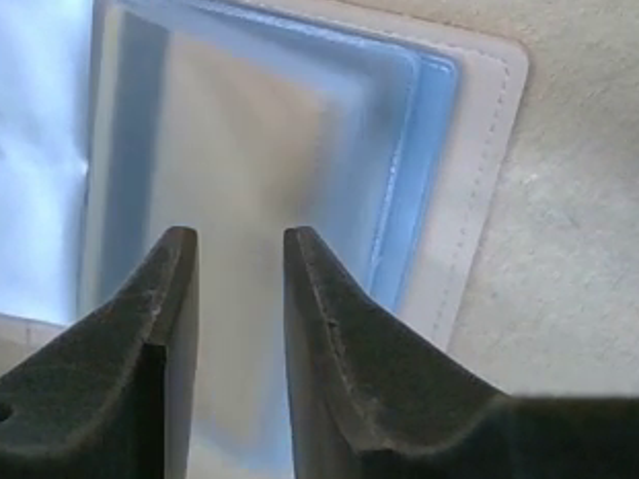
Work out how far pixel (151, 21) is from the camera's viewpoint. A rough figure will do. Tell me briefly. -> The photo places pixel (151, 21) at a depth of 18 centimeters.
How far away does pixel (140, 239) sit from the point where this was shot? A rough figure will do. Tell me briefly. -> The distance between the lens and pixel (140, 239) is 21 centimeters.
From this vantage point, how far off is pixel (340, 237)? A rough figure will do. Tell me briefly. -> Pixel (340, 237) appears at a camera distance of 20 centimeters.
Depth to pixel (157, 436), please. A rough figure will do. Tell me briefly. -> Along the camera's viewing axis, pixel (157, 436) is 9 centimeters out.
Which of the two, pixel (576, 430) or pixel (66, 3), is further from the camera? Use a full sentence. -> Looking at pixel (576, 430) and pixel (66, 3), the one further back is pixel (66, 3).
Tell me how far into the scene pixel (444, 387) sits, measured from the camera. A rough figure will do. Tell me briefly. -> Pixel (444, 387) appears at a camera distance of 8 centimeters.
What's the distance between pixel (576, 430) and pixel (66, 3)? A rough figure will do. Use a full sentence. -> Taking depth into account, pixel (576, 430) and pixel (66, 3) are 18 centimeters apart.
